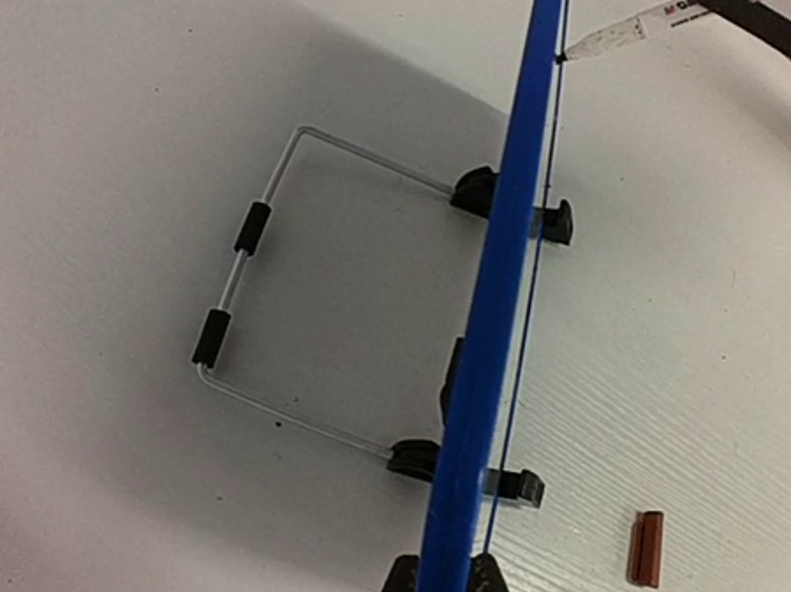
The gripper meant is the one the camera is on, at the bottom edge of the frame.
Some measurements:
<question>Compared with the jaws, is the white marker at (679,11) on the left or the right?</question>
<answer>right</answer>
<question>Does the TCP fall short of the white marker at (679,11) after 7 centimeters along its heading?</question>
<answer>Yes</answer>
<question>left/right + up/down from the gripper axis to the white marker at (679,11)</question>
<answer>Right 7.8 centimeters / up 8.8 centimeters</answer>
